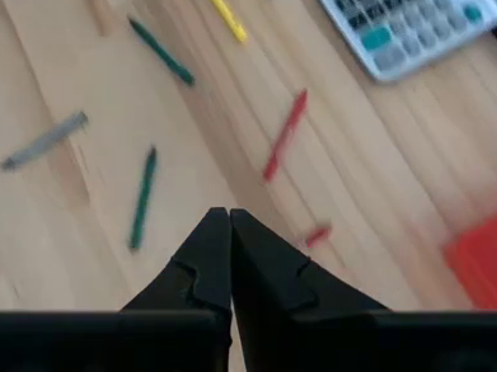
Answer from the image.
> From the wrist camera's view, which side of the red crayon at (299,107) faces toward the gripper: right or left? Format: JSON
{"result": "left"}
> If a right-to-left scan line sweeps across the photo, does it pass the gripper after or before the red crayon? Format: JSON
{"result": "after"}
